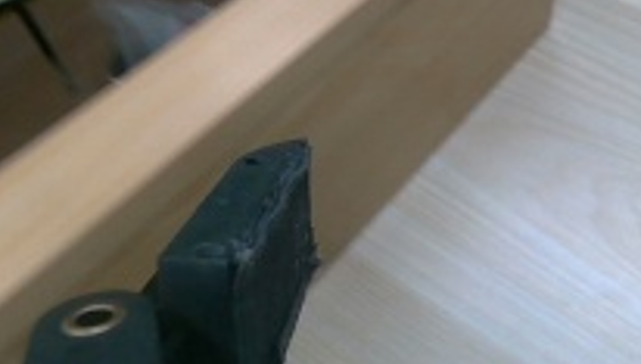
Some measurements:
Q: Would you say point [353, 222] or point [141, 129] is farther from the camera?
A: point [353, 222]
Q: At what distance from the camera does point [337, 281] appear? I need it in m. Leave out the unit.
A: 0.209
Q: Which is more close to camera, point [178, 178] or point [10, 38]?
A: point [178, 178]
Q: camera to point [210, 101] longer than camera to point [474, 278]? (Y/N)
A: N.
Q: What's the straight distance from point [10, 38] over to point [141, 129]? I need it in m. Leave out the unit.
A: 0.070
